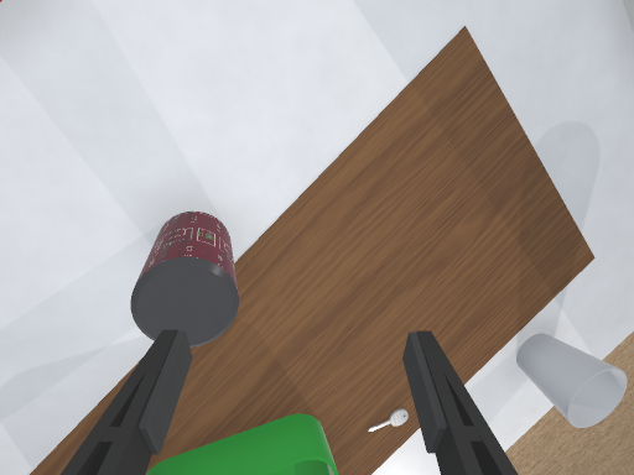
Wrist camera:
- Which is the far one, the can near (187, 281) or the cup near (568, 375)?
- The cup
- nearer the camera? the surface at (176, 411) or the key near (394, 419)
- The surface at (176, 411)
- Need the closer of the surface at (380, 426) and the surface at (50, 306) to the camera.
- The surface at (50, 306)
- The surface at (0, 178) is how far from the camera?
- 278 mm
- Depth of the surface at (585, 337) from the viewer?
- 544 mm
